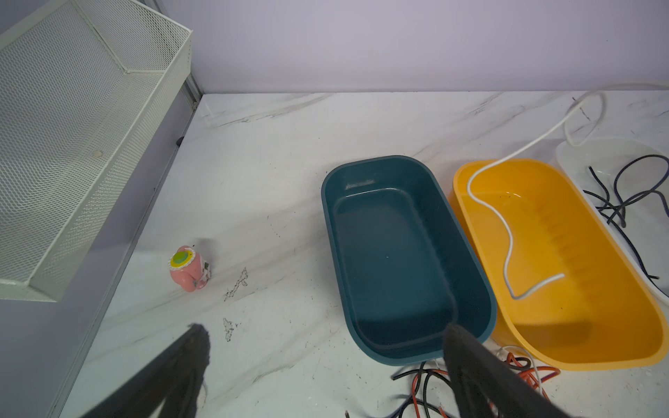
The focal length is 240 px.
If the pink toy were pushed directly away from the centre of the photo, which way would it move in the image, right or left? left
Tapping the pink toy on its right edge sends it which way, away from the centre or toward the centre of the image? away from the centre
